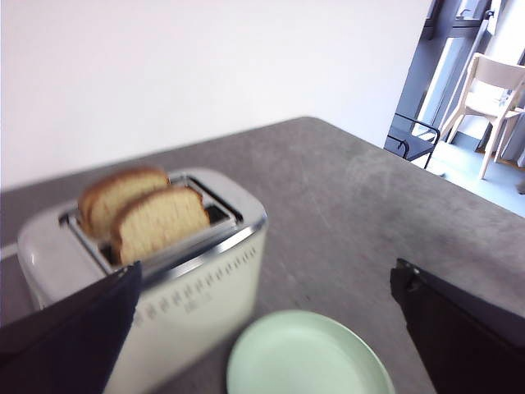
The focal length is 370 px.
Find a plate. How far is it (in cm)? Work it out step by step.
Pixel: (292, 352)
Opposite edges: (232, 352), (372, 352)
Size in the image = 372 - 232 = 140 px
Actual size ≈ 18.3 cm
Depth = focal length * actual size / size in the image = 370 * 18.3 / 140 = 48.4 cm
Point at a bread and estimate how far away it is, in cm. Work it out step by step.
Pixel: (161, 217)
Opposite edges: (112, 243), (201, 198)
Size in the image = sqrt((201 - 112)^2 + (243 - 198)^2) = 100 px
Actual size ≈ 10.0 cm
Depth = focal length * actual size / size in the image = 370 * 10.0 / 100 = 37.0 cm
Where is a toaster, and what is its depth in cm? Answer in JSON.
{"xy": [199, 282], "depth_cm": 38.6}
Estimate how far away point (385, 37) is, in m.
1.40
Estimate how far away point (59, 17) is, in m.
0.63
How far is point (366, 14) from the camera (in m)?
1.24
